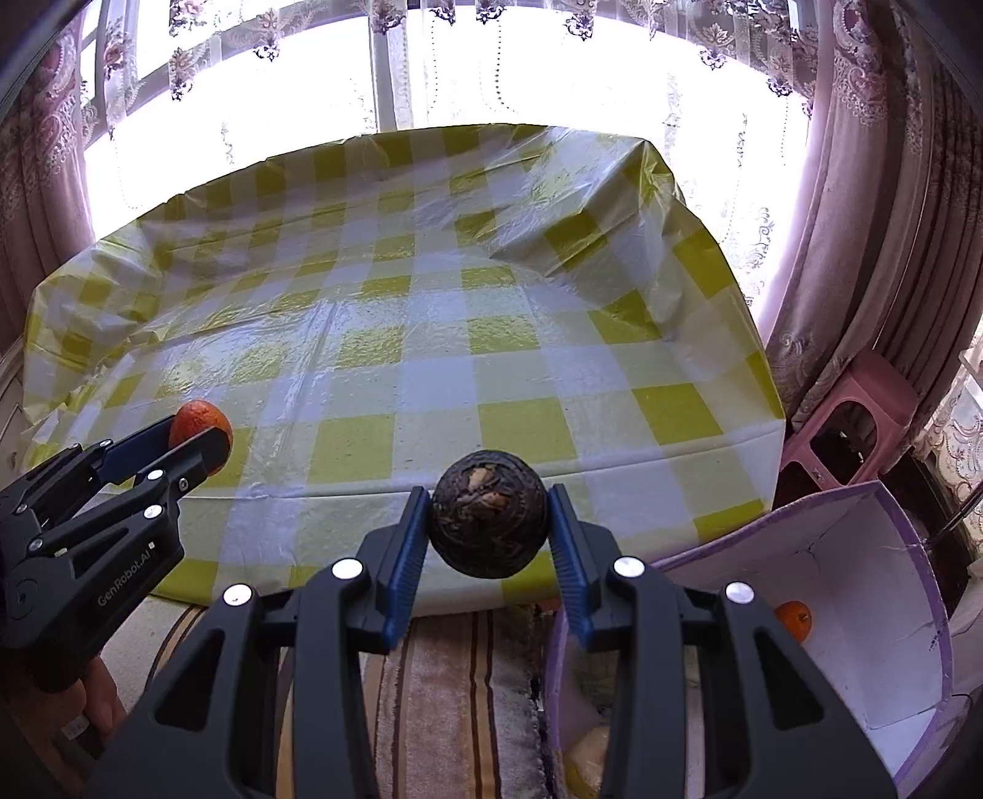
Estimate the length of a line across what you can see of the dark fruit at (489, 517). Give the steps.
Real size: about 4.0 cm
Edges: (489, 450), (489, 579)
Size in pixels = 579 - 450 = 129 px
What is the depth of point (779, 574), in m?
0.248
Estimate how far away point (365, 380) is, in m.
0.282
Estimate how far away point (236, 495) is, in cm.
20.6
